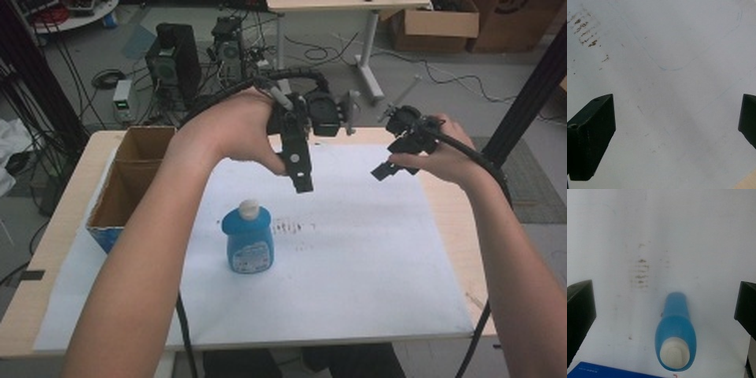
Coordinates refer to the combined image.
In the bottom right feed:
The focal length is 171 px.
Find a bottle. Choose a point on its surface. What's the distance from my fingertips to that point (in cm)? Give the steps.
Where the fingertips would meet: pixel (663, 293), depth ≈ 11.2 cm
Bottle: pixel (676, 331), depth ≈ 19.8 cm
Forward = object depth - fingertip depth = 19.8 - 11.2 = 8.6 cm
Right of the fingertips ≈ 2.3 cm
Down from the fingertips ≈ 4.9 cm
Straight-line distance = √(forward² + right² + down²) = √(8.6² + 2.3² + 4.9²) = 10.2 cm
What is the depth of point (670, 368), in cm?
19.3
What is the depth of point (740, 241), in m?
0.326
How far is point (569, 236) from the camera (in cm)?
38.7
